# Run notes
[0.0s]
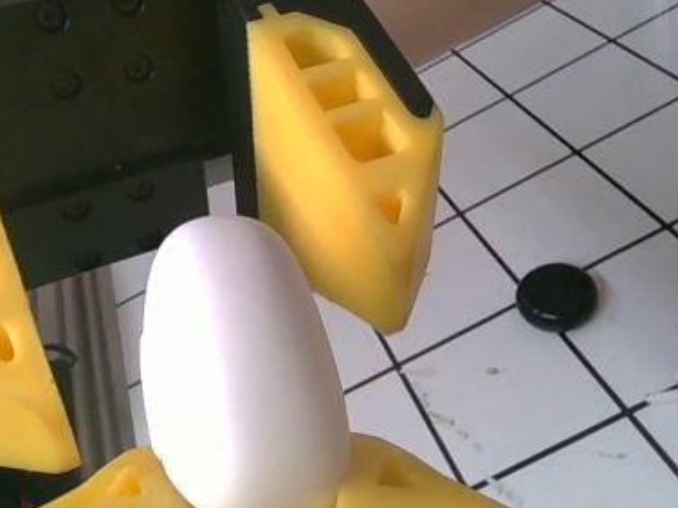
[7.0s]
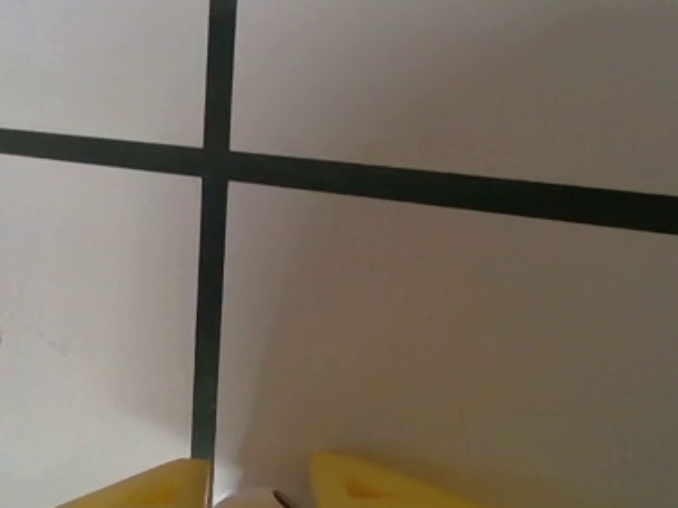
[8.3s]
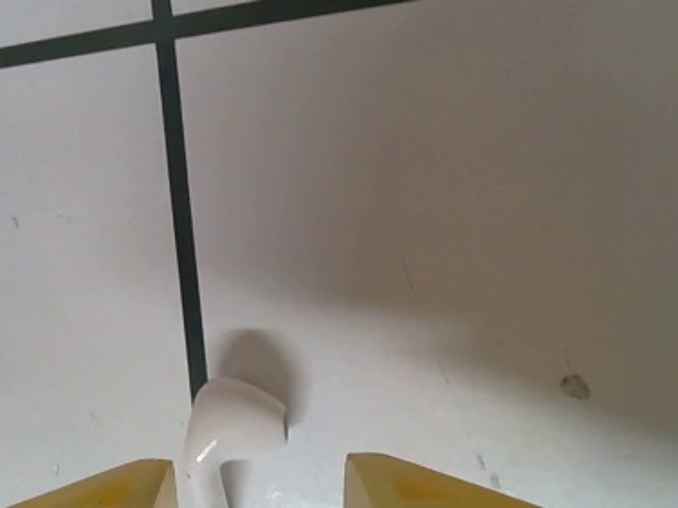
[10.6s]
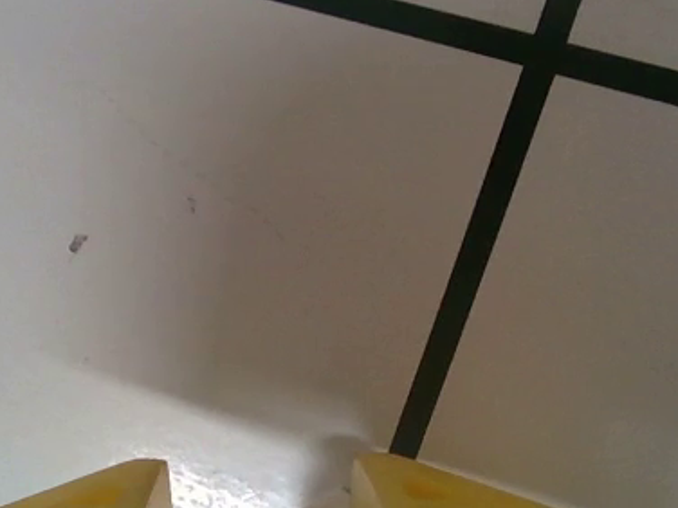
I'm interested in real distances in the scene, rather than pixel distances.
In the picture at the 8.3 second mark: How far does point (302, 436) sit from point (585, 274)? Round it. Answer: 5 cm
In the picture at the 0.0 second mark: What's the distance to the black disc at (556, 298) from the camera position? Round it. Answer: About 47 cm.
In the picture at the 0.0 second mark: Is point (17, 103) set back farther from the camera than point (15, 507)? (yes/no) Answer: No
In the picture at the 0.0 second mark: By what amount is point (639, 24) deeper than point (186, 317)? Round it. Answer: Looks like 57 cm.
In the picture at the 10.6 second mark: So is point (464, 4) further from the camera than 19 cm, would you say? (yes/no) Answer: No
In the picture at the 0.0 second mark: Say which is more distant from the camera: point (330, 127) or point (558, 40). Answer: Point (558, 40) is deeper.
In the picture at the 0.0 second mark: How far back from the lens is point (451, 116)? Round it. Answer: 65 cm from the camera.
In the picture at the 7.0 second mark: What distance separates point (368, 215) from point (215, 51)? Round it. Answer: Roughly 3 cm in a straight line.
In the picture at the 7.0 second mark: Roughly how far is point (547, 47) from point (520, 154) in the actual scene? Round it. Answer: roughly 1 cm
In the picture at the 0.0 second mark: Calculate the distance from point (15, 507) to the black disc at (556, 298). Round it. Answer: About 40 cm apart.
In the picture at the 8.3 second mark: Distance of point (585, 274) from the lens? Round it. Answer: I'd estimate 10 cm.
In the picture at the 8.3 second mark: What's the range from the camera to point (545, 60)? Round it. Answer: About 10 cm.
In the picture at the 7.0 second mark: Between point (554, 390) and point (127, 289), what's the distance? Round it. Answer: Around 6 cm.
